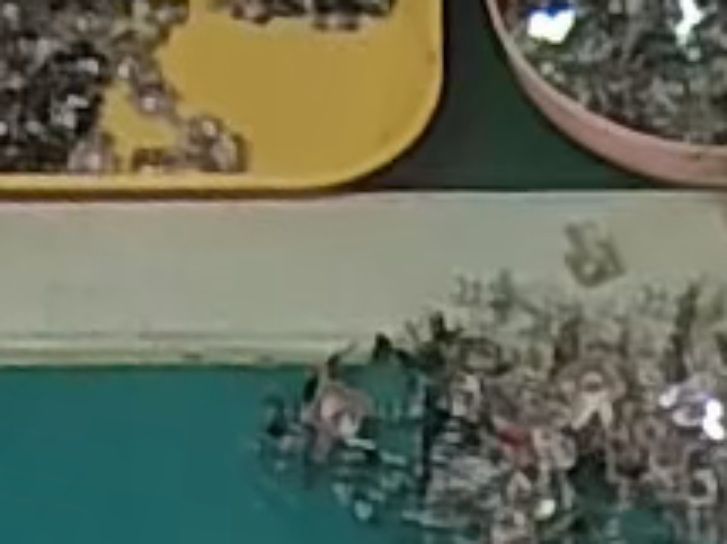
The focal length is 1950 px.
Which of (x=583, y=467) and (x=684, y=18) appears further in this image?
(x=684, y=18)

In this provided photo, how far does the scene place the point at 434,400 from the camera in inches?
14.08

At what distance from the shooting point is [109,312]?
1.243 feet

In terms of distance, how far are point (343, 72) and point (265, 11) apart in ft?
0.08

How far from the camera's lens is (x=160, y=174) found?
0.40 m

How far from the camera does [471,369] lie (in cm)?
36.0

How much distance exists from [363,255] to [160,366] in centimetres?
4.6

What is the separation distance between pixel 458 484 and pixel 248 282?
0.204 feet

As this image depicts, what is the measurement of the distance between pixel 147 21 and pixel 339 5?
0.140ft

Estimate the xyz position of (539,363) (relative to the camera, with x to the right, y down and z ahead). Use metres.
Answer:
(0.032, 0.017, 0.360)

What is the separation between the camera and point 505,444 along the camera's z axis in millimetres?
352

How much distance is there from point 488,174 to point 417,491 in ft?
0.26

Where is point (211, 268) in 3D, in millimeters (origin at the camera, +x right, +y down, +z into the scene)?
(-30, -1, 384)

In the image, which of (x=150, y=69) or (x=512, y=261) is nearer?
(x=512, y=261)

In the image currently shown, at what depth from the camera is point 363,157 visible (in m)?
0.40

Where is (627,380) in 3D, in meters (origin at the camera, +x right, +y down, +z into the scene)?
(0.047, 0.019, 0.355)

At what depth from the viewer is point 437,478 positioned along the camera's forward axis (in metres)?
0.35

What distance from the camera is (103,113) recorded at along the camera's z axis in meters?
0.41

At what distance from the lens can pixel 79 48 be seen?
42.1cm

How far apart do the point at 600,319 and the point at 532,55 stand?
6.0 centimetres
